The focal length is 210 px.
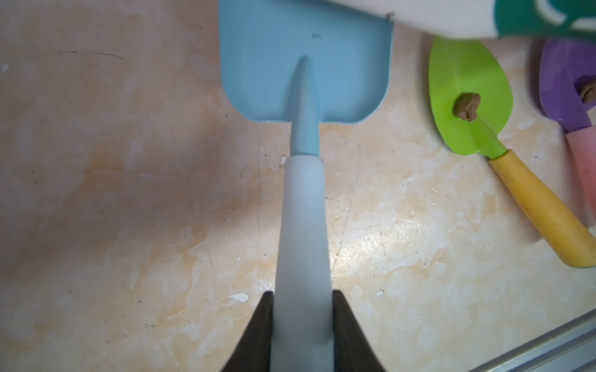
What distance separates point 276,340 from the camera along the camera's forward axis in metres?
0.068

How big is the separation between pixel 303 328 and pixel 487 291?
0.739 feet

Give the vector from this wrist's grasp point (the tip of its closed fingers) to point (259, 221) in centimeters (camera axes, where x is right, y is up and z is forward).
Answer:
(-3.6, 2.0, 8.7)

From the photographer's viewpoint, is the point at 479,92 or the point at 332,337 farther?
the point at 479,92

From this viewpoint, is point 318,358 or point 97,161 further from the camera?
point 97,161

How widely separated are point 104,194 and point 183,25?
144 mm

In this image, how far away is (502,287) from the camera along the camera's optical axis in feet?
0.659

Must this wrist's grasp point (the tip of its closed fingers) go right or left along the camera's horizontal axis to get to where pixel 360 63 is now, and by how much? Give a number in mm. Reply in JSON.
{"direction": "right", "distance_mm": 26}

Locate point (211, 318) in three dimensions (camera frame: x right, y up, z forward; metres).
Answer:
(-0.080, -0.112, 0.185)

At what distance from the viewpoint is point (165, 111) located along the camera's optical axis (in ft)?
0.559

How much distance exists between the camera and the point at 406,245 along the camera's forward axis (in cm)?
19.2

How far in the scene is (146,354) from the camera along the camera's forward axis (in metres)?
0.184

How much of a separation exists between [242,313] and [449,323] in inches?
7.67

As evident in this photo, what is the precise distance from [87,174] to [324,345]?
217mm

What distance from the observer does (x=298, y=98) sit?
90mm

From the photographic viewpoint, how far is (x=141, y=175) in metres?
0.173

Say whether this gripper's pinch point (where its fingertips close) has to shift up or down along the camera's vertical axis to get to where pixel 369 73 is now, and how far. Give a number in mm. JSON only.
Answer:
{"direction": "up", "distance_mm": 97}

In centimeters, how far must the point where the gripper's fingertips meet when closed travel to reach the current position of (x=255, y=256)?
9.8

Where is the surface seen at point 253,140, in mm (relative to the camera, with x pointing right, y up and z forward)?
(-40, 34, 177)

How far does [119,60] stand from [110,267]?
159 mm

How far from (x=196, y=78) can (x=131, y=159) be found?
0.269 ft

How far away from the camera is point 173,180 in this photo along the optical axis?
0.175 m

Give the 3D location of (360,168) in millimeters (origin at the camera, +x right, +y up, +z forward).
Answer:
(52, 12, 184)

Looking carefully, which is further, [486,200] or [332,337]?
[486,200]

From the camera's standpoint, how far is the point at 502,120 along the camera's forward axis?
0.612 ft
